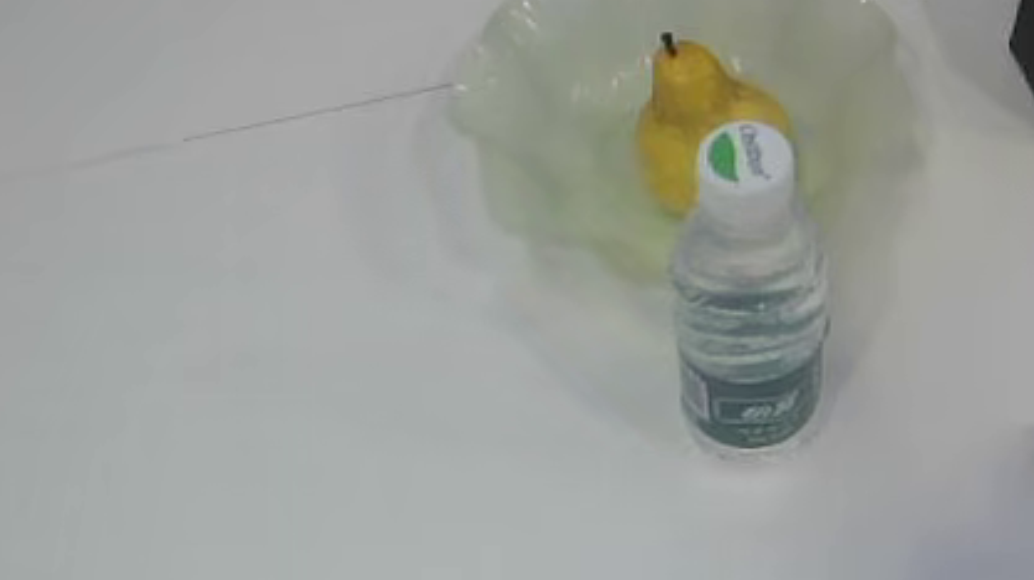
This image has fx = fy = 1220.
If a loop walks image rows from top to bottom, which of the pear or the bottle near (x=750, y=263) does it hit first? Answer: The pear.
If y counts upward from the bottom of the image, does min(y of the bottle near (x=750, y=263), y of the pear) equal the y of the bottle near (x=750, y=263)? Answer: Yes.
